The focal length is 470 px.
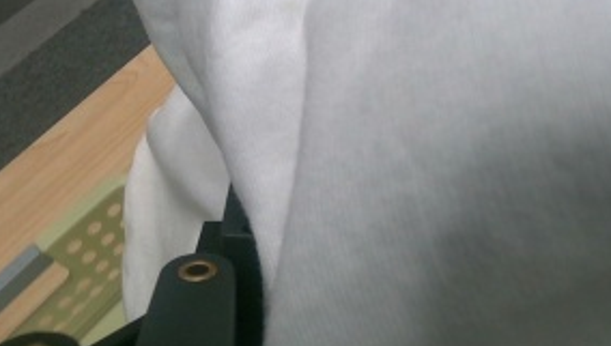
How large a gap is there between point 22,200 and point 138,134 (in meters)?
0.11

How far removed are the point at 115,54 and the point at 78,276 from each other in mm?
1144

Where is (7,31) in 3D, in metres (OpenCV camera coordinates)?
(-0.921, -0.439, 1.364)

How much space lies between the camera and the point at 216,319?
6.2 cm

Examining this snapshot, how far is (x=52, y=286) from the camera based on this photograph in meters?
0.30

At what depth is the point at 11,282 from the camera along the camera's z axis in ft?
0.78

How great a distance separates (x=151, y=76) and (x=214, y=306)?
38.4 cm

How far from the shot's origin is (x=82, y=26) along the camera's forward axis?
1.34m

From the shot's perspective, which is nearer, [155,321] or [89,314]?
[155,321]

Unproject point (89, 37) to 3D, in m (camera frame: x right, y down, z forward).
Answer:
(-0.634, -0.397, 1.315)

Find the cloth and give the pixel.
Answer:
(480, 160)

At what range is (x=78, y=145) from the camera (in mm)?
381

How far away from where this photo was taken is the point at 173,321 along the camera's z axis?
0.06 meters

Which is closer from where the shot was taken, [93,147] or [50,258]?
[50,258]

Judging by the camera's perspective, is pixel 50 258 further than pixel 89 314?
No

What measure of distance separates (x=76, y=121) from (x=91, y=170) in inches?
2.26

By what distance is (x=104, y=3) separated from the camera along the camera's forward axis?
1.38m

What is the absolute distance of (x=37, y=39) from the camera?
133.3 centimetres
